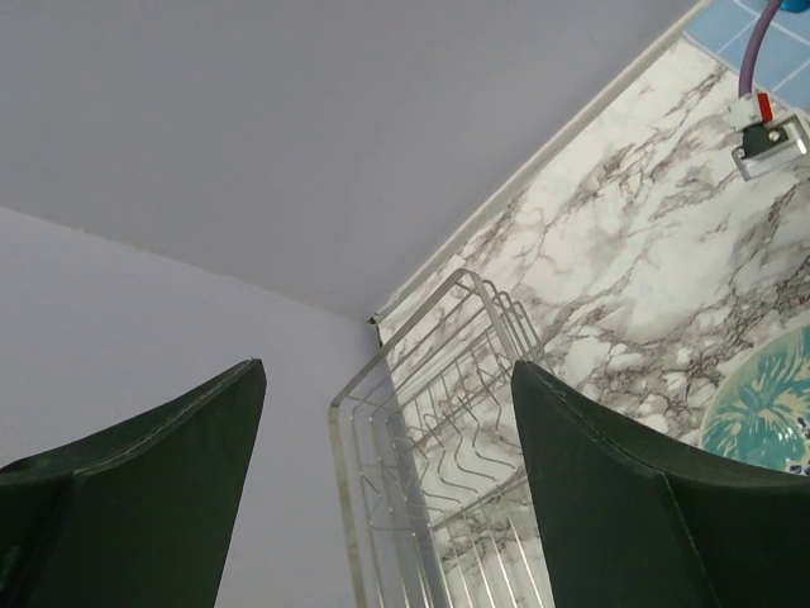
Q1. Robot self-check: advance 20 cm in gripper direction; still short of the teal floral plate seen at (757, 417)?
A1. No.

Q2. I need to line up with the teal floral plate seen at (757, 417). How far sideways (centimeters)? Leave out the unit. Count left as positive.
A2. -28.5

